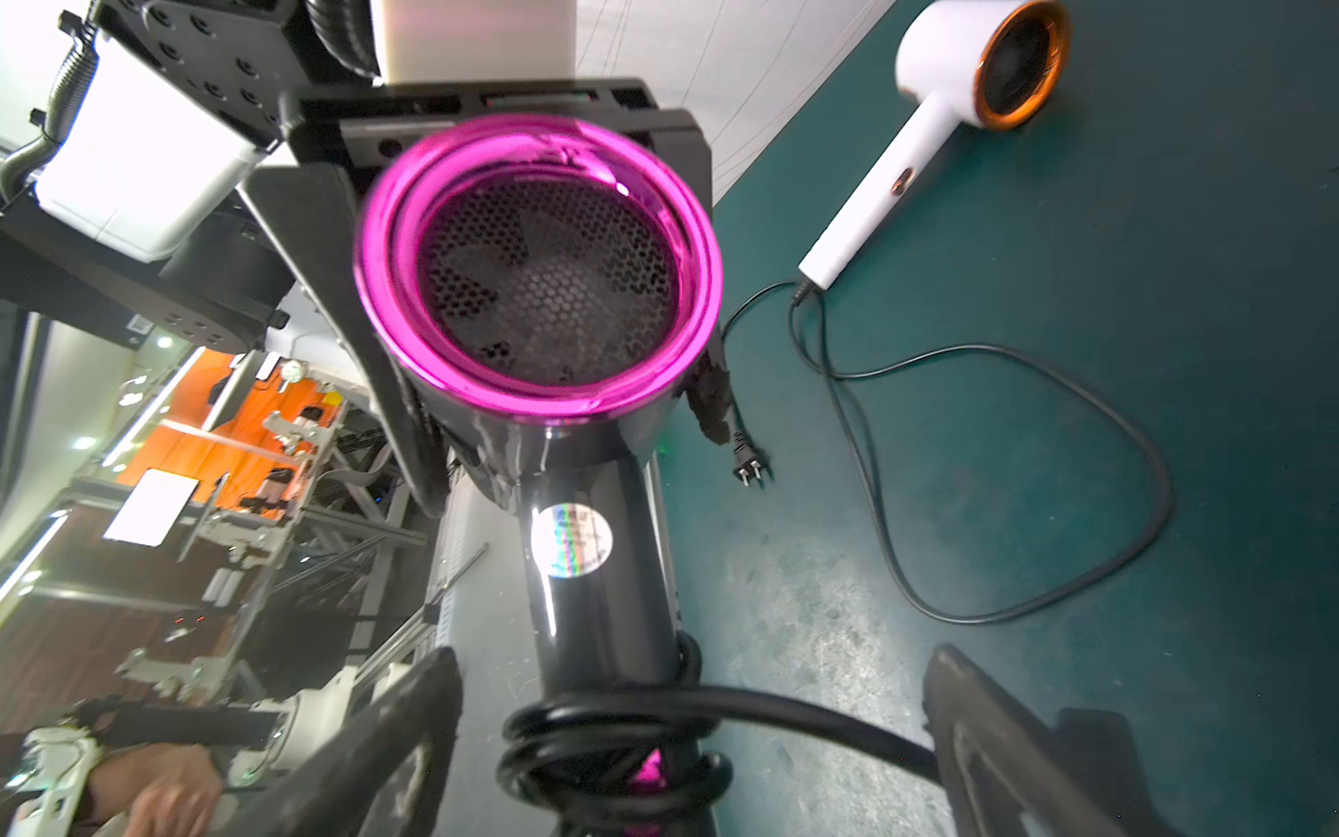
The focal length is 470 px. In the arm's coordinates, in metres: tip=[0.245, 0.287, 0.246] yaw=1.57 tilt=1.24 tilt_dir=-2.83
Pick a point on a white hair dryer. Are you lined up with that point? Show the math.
White hair dryer: at (983, 54)
Where the gripper would land, going straight down: (688, 676)
Error right in the picture ≈ 0.147 m
Error up in the picture ≈ 0.379 m
Picture right, in the arm's axes = (cos(yaw), sin(yaw)) = (cos(1.57), sin(1.57)) = (0.001, 1.000)
Picture up, in the arm's axes = (-sin(yaw), cos(yaw)) = (-1.000, 0.001)
Move = error right · picture right + error up · picture up = 0.147 · (0.001, 1.000) + 0.379 · (-1.000, 0.001) = (-0.379, 0.147) m
New position = tip + move = (0.245, 0.287) + (-0.379, 0.147) = (-0.134, 0.434) m
Length of the move = √((-0.379)² + 0.147²) = 0.407 m
Lined up (within 0.02 m)? 0.407 ≥ 0.02, so no
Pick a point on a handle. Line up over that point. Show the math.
Handle: at (932, 123)
Where the gripper would land, going straight down: (688, 676)
Error right in the picture ≈ 0.105 m
Error up in the picture ≈ 0.394 m
Picture right, in the arm's axes = (cos(yaw), sin(yaw)) = (cos(1.57), sin(1.57)) = (0.001, 1.000)
Picture up, in the arm's axes = (-sin(yaw), cos(yaw)) = (-1.000, 0.001)
Move = error right · picture right + error up · picture up = 0.105 · (0.001, 1.000) + 0.394 · (-1.000, 0.001) = (-0.394, 0.105) m
New position = tip + move = (0.245, 0.287) + (-0.394, 0.105) = (-0.149, 0.392) m
Length of the move = √((-0.394)² + 0.105²) = 0.408 m
Lined up already (within 0.02 m)? 0.408 ≥ 0.02, so no
